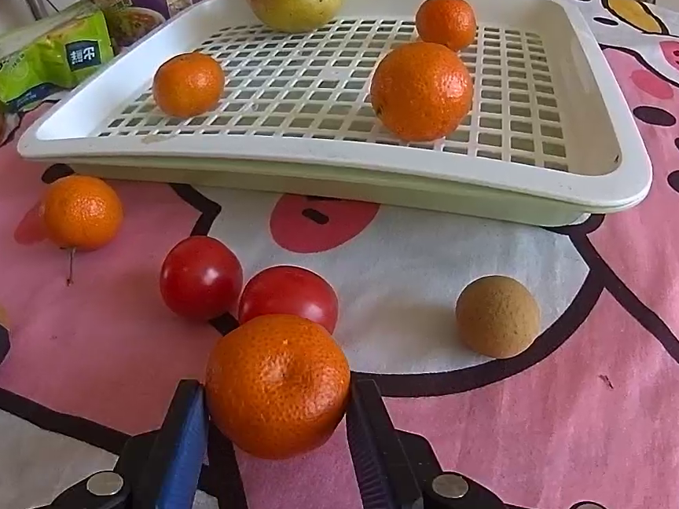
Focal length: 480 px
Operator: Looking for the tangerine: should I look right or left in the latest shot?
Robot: left
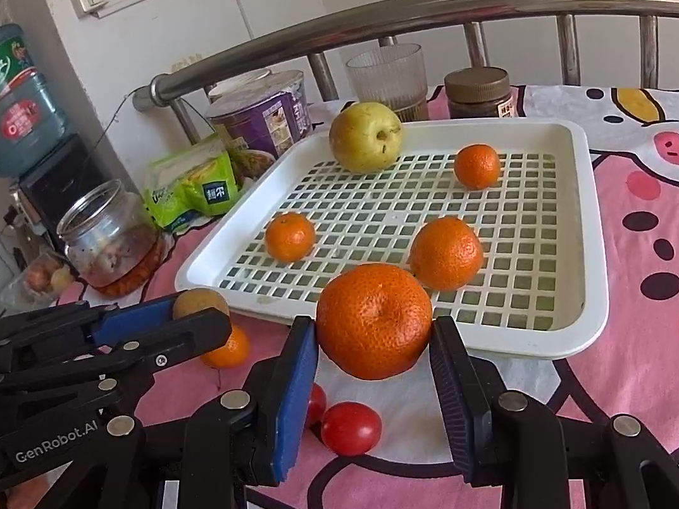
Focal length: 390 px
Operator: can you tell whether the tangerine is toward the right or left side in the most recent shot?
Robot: right
